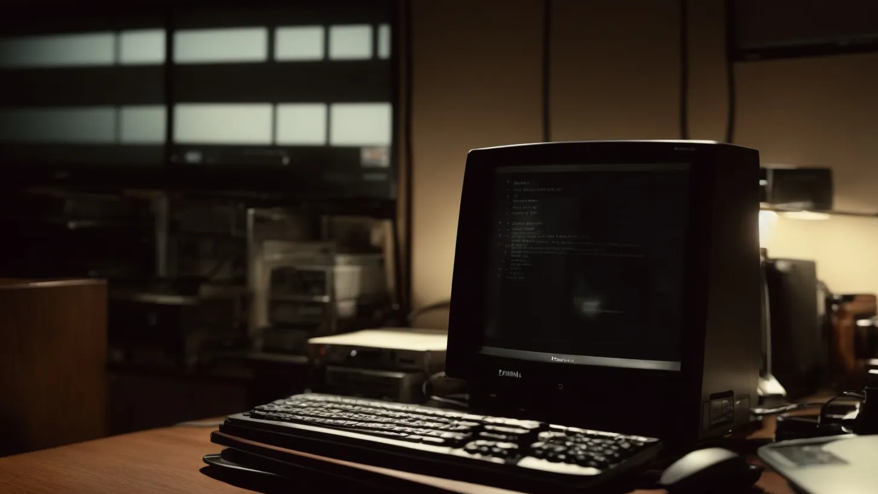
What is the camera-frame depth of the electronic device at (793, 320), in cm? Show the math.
Opposite edges: (792, 258), (801, 397)
Actual size across the view ≈ 25.2 cm
Size in the image = sqrt((801 - 792)^2 + (397 - 258)^2) = 139 px
Focal length ≈ 940 px
Depth = focal length * actual size / size in the image = 940 * 25.2 / 139 = 170.4 cm
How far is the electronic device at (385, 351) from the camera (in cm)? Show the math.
Opposite edges: (307, 341), (445, 353)
Actual size across the view ≈ 25.5 cm
Size in the image = sqrt((445 - 307)^2 + (353 - 341)^2) = 139 px
Depth = focal length * actual size / size in the image = 940 * 25.5 / 139 = 172.4 cm
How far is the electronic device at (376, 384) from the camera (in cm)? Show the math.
Opposite edges: (310, 377), (422, 387)
Actual size across the view ≈ 20.2 cm
Size in the image = sqrt((422 - 310)^2 + (387 - 377)^2) = 112 px
Depth = focal length * actual size / size in the image = 940 * 20.2 / 112 = 169.5 cm
